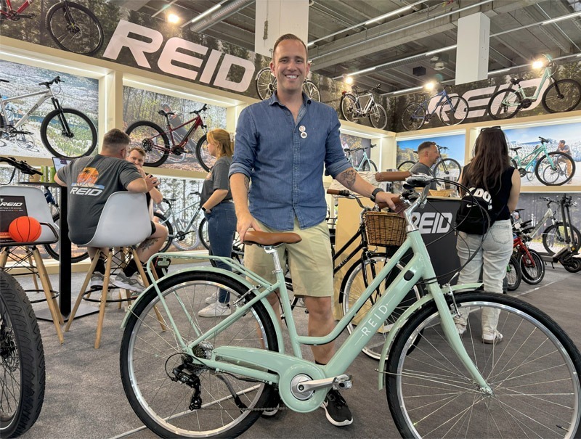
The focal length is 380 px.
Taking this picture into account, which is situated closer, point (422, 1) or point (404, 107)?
point (422, 1)

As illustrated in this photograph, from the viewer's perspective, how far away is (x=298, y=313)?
2.81 metres

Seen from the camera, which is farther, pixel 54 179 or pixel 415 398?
pixel 54 179

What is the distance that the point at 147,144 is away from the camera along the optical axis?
6.01 metres

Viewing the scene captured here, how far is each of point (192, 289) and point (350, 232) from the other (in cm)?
177

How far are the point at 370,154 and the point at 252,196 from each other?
320 inches

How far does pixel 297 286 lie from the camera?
1672 millimetres

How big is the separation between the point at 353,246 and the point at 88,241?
186 cm

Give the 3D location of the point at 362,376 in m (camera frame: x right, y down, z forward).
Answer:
(0.41, 0.90, 2.18)

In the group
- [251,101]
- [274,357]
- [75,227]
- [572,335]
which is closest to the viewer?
[274,357]

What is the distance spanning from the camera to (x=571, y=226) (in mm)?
6441

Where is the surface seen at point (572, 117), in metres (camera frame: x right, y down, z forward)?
(5.01, -1.81, 6.77)

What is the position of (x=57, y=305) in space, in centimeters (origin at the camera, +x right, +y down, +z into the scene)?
(-185, 68, 303)

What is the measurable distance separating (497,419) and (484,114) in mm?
7400

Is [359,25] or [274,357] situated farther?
[359,25]

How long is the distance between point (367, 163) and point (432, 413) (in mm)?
7709

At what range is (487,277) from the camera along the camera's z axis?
2.70m

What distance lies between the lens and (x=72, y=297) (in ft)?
12.0

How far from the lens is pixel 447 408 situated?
1.80 meters

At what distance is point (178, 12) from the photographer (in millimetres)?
8008

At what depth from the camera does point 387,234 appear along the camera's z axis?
229 centimetres

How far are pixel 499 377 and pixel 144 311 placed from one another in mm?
1839

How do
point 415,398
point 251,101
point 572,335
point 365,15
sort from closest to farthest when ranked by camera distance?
1. point 415,398
2. point 572,335
3. point 251,101
4. point 365,15
